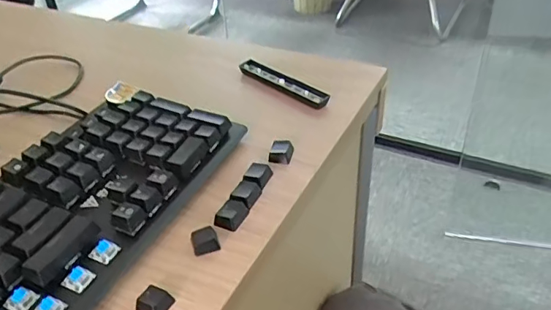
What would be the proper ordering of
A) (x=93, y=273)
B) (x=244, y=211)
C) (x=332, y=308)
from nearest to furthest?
(x=93, y=273)
(x=244, y=211)
(x=332, y=308)

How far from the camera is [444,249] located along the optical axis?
1308mm

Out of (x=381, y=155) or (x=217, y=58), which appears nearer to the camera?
(x=217, y=58)

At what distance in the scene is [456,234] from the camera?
1.362 m

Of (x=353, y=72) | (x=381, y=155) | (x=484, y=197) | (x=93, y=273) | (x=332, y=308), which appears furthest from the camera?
(x=381, y=155)

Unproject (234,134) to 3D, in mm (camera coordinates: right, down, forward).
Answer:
(-36, -17, 428)

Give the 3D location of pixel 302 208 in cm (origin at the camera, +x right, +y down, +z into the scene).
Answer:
(3.2, 6.4, 59.7)

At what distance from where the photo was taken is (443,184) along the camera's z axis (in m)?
1.521

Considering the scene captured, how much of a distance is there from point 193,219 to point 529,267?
3.823ft

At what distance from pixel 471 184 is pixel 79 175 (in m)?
1.372

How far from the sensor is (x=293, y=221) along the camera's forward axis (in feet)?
1.989

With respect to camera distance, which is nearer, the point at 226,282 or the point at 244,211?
the point at 226,282

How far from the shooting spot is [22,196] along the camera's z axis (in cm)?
33.6

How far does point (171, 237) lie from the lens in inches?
13.68

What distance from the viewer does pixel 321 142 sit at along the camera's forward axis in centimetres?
43.4

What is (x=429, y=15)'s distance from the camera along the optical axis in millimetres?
2331

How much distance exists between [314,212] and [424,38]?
6.572ft

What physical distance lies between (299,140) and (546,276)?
1090mm

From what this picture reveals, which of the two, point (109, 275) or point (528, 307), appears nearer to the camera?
point (109, 275)

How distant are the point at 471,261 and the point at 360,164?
86.3cm

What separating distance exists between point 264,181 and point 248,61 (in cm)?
19.4

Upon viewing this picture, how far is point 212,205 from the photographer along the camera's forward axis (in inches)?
14.82

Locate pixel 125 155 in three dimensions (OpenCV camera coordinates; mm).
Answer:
(-117, 0, 386)
